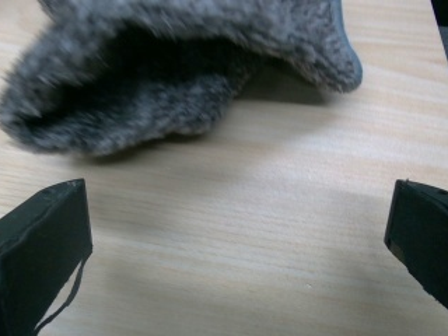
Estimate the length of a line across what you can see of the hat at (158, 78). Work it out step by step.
Physical size ~ 12.1 cm
Edges: (6, 78), (360, 78)
Apparent size = 360 - 6 = 354 px
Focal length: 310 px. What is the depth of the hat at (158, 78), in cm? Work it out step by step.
Depth = focal length * physical size / apparent size = 310 * 12.1 / 354 = 10.6 cm
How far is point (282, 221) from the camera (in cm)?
11.1
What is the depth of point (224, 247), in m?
0.107
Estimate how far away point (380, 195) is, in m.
0.115
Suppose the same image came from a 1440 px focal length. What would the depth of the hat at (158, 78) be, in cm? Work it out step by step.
Depth = focal length * physical size / apparent size = 1440 * 12.1 / 354 = 49.2 cm
